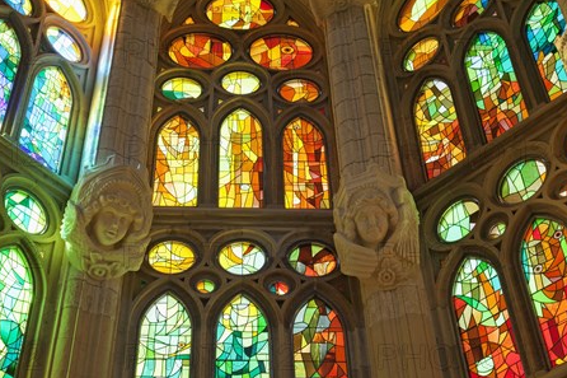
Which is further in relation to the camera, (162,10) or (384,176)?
(162,10)

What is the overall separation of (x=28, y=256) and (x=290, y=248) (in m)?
3.34

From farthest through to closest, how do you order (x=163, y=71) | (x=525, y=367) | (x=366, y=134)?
(x=163, y=71) > (x=366, y=134) > (x=525, y=367)

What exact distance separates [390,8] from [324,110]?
76.9 inches

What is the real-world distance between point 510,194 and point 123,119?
15.3ft

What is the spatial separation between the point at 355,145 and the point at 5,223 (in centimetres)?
417

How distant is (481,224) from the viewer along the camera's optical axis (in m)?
9.96

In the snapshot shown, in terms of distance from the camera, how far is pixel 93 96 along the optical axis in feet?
38.5

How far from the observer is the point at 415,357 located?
880 cm

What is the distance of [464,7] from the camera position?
12.1 metres

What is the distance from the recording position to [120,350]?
391 inches

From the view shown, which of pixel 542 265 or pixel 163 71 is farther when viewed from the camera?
pixel 163 71

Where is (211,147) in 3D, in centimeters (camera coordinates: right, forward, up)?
(-103, 1233, 60)

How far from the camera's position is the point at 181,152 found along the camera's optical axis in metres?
12.3

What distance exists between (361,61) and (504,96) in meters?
1.85

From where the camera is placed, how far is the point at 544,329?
28.8 ft

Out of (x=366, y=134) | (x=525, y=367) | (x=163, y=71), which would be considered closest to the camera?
(x=525, y=367)

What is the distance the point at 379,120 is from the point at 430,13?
306 cm

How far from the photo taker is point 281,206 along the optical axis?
38.1 ft

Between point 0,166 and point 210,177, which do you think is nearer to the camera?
point 0,166

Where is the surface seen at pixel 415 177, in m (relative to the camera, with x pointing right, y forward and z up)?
(1.71, 11.26, 0.15)

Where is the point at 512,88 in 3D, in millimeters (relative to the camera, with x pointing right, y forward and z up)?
(2821, 10696, 1236)

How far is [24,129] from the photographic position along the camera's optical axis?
1072 centimetres
